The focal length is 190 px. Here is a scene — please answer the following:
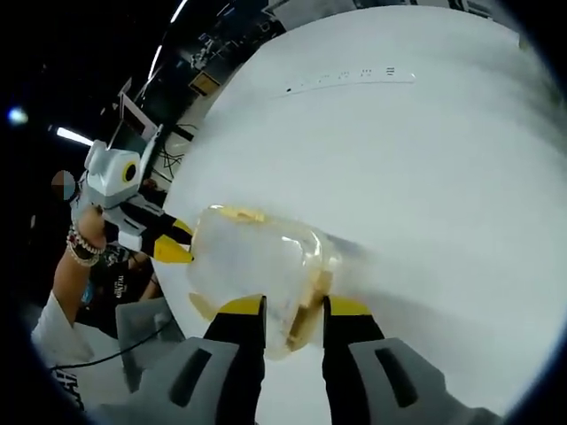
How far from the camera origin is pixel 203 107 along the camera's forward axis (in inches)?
146.16

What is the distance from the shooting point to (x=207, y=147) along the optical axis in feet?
1.607

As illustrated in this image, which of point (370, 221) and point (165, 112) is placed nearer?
point (370, 221)

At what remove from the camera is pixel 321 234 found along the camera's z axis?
0.200 meters

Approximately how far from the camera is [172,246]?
0.594 ft

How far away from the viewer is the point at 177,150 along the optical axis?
333.5cm

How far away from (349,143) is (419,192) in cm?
10.5

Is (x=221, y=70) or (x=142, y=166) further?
(x=221, y=70)

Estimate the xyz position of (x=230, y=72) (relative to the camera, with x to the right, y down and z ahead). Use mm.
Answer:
(-1589, -3820, 3723)

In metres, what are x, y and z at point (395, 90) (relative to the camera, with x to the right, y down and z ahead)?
(0.147, -0.175, 0.188)

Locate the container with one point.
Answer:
[252, 266]

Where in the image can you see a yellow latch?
(307, 305)

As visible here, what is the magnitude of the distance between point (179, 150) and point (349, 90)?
4058mm

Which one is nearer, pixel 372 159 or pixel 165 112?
pixel 372 159

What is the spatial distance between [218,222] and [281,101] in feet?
0.917

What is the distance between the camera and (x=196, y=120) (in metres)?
3.533

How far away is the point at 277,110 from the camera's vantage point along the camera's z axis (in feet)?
1.075

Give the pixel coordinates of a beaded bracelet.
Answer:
(79, 240)

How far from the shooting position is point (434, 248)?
12.7cm

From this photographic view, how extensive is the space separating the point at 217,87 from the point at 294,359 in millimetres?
5580
